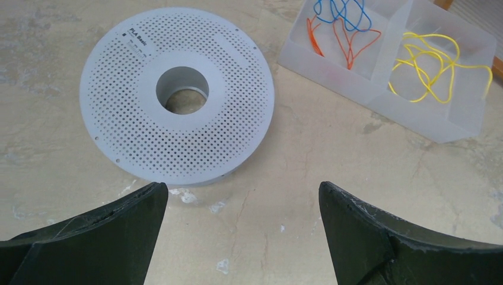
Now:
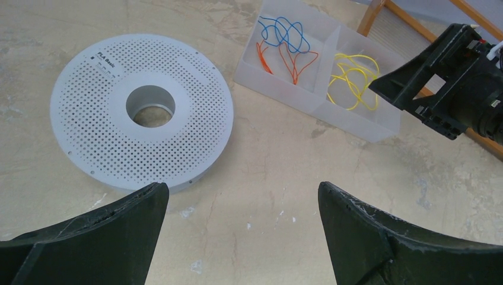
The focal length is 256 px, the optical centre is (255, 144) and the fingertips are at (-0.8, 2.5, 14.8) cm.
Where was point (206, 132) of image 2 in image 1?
[241, 123]
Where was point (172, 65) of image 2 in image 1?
[208, 44]
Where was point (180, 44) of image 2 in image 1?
[218, 20]
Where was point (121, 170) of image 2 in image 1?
[147, 160]
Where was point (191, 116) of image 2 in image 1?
[226, 103]
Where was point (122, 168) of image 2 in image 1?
[148, 158]
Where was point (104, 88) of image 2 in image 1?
[134, 68]
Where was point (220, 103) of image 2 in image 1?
[259, 90]
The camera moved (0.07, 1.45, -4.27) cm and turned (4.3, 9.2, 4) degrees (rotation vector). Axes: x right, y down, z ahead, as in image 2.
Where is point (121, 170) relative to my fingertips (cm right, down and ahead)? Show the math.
Same point in image 1: (147, 160)
Lens distortion: small
Without the rotation = (147, 160) rotated by (-4.3, -9.2, -4) degrees = (96, 191)
Parallax in x = 96 - 121 = -25 px
Pixels from centre = 96 - 255 = -159 px
Depth = (focal length · move right - pixels from centre · move ahead) / parallax = (256 · 0.07 - (-159) · (-4.27)) / (-25) = (17.92 - 678.93) / (-25) = -661.01 / (-25) = 26.4 cm
Right of the camera ≈ -14.0 cm
Down from the camera ≈ 2.6 cm
Offset = (right, down, depth) - fingertips = (-14.0, 2.6, 26.4) - (-0.8, 2.5, 14.8) = (-13.2, 0.1, 11.6) cm
Is that point where the fingertips would close? no
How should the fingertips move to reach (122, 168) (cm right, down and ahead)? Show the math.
Same point in image 1: (148, 158)
Lens distortion: small
Without the rotation = (148, 158) rotated by (-4.3, -9.2, -4) degrees = (97, 189)
Parallax in x = 97 - 122 = -25 px
Pixels from centre = 97 - 255 = -158 px
Depth = (focal length · move right - pixels from centre · move ahead) / parallax = (256 · 0.07 - (-158) · (-4.27)) / (-25) = (17.92 - 674.66) / (-25) = -656.74 / (-25) = 26.3 cm
Right of the camera = (x - centre x) · depth / focal length = (122 - 255) · 26.3 / 256 = -13.7 cm
Down from the camera = (y - centre y) · depth / focal length = (168 - 144) · 26.3 / 256 = 2.5 cm
Offset = (right, down, depth) - fingertips = (-13.7, 2.5, 26.3) - (-0.8, 2.5, 14.8) = (-12.9, 0.0, 11.5) cm
Is that point where the fingertips would close? no
